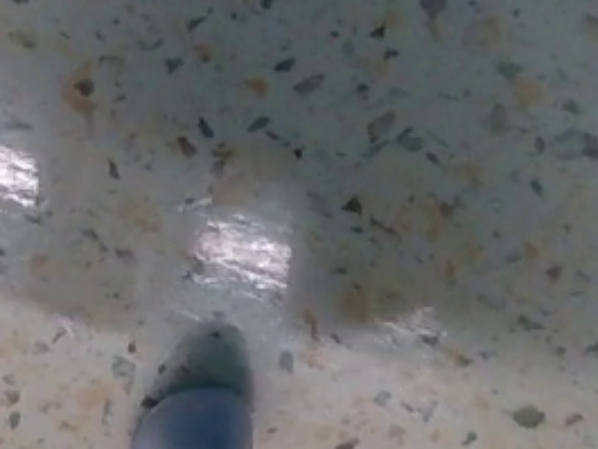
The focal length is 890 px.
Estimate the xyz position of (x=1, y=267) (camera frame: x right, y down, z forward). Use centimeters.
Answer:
(-3.7, 0.5, 10.5)

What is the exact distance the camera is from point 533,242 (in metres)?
0.10

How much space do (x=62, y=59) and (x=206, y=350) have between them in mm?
41

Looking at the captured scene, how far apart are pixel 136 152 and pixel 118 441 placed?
4.3 centimetres

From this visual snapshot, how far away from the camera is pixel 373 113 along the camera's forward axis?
0.318 ft

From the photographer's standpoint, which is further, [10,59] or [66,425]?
[66,425]

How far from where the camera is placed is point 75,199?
10.1 centimetres

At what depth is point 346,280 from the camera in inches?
4.20

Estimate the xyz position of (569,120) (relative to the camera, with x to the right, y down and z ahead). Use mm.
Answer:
(28, -11, 98)

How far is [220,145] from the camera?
9.8 cm

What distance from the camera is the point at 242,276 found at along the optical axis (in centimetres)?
10.6

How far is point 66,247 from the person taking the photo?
0.341 feet

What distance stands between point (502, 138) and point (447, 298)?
21 millimetres

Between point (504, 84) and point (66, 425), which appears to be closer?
point (504, 84)

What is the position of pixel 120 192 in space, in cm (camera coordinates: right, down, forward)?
(-2.1, -0.4, 10.1)

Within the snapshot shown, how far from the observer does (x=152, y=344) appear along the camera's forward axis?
0.11 metres

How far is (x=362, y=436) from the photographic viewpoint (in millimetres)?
118

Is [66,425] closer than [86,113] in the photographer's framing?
No

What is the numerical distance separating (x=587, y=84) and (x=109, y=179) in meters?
0.05

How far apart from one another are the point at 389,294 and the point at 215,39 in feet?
0.12
